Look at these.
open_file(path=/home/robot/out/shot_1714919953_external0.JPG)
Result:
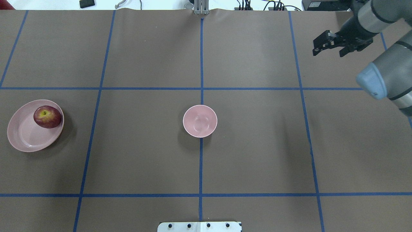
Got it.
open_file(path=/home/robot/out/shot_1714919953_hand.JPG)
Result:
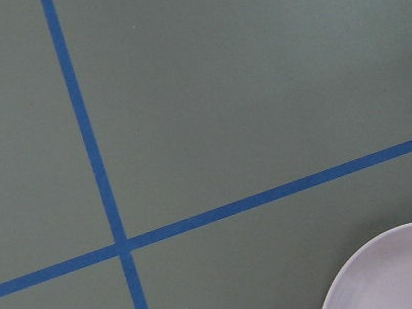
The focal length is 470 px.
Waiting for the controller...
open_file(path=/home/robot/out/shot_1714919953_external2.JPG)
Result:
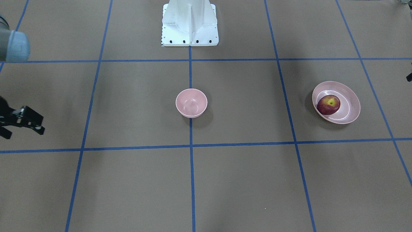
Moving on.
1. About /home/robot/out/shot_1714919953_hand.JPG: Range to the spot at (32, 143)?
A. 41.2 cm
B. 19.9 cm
A
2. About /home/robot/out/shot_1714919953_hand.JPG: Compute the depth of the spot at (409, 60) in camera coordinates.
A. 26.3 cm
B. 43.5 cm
B
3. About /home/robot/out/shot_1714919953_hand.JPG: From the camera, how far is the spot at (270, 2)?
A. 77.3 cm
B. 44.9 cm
B
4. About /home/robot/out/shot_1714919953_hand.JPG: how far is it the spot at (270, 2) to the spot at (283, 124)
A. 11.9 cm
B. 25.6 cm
A
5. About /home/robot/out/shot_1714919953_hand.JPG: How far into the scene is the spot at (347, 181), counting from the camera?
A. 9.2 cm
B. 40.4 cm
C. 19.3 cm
B
